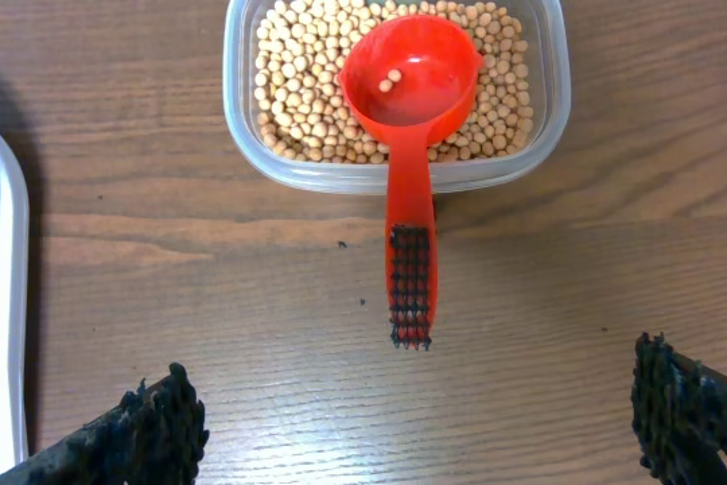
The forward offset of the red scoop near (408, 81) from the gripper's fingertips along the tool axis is 17.3 cm.
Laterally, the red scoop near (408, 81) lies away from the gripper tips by 0.3 cm right.
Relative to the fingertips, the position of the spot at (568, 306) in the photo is higher.
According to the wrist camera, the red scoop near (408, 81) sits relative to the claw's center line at 5.2 cm up.
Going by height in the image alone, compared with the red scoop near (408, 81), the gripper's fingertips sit lower.
